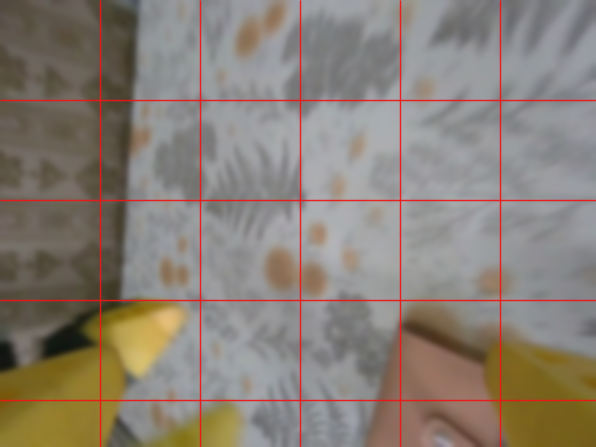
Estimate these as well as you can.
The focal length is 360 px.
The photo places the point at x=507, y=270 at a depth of 21.1 cm.
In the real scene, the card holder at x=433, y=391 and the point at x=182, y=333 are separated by 33.2 cm, point to point.
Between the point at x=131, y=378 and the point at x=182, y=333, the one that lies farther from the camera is the point at x=182, y=333.
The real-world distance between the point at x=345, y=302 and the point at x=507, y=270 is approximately 12.0 cm.
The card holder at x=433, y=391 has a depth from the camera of 22.1 cm.
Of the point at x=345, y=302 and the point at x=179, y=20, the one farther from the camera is the point at x=179, y=20.
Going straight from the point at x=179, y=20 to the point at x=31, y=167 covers 31.8 cm.
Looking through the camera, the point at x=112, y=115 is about 62.0 cm away.
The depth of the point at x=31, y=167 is 54.8 cm.
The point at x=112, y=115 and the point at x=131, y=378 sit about 51.4 cm from each other.
